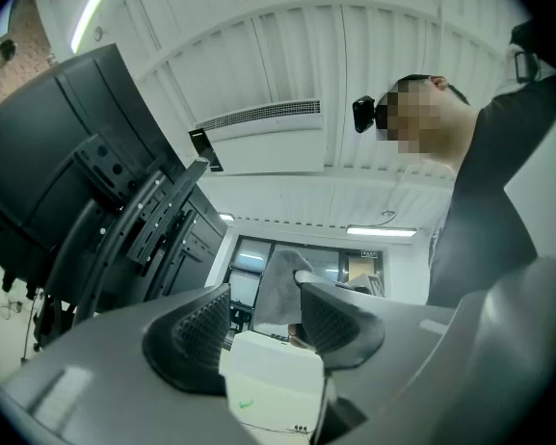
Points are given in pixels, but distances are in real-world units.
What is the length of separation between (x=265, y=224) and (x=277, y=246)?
2.081 ft

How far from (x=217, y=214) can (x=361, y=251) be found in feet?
11.054

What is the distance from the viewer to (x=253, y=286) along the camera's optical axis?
3238mm

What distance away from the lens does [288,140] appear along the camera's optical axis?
1.324 meters

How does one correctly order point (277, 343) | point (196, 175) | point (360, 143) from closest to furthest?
point (196, 175)
point (360, 143)
point (277, 343)

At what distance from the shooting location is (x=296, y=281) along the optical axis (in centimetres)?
18.7

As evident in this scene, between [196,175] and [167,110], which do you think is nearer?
[196,175]

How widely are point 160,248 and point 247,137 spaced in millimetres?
1345

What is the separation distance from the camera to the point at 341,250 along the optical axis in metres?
3.405

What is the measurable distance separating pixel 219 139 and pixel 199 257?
1408 millimetres

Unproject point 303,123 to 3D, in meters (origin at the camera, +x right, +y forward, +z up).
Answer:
(0.243, 1.173, 0.904)

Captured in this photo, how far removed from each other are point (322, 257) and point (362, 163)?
240.3cm

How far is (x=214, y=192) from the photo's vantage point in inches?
115.59

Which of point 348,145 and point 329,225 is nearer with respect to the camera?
point 348,145

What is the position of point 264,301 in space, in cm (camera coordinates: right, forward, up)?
(-1.5, 16.4, -9.5)

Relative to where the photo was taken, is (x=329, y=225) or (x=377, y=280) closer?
(x=377, y=280)

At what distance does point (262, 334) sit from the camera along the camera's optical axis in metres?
2.644

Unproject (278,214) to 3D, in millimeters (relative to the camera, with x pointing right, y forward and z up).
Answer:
(23, 3196, 180)

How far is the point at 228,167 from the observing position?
5.789 feet

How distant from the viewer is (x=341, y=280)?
3057 mm

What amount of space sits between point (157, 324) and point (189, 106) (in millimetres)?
2259

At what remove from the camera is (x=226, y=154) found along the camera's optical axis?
1.591 m

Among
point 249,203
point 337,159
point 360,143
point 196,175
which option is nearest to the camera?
point 196,175
